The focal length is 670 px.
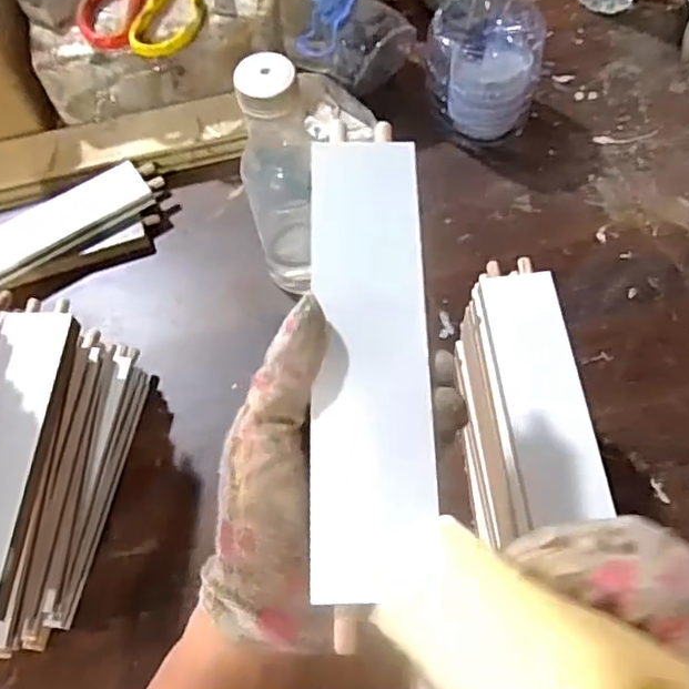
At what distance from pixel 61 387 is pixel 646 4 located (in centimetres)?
70.1

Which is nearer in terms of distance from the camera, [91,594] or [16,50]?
[91,594]

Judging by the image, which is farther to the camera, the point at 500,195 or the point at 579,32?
the point at 579,32

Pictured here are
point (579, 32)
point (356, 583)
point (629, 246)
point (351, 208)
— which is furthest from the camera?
point (579, 32)

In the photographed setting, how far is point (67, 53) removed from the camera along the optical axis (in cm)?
60.7

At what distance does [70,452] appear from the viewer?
457 millimetres

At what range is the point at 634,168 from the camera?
629 mm

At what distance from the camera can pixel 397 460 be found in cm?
24.3

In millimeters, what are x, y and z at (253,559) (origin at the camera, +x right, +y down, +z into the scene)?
(-32, 77, 236)

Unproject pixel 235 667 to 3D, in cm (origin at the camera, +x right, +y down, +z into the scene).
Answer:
(-4.0, 11.9, 24.1)

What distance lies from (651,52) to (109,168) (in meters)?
0.559

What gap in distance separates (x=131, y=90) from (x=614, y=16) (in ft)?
1.669

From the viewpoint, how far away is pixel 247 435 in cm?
24.1

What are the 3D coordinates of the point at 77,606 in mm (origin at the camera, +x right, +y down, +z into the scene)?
(-192, 189, 478)

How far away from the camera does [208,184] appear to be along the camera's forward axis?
0.651 metres

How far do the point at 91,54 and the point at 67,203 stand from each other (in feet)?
0.429

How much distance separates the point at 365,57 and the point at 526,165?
181 millimetres

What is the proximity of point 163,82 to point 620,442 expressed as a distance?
51.8 centimetres

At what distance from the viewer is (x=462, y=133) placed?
66.6cm

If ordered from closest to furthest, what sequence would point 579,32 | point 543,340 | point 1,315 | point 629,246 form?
1. point 543,340
2. point 1,315
3. point 629,246
4. point 579,32

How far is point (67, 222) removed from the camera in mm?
606

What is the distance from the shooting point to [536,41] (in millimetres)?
584
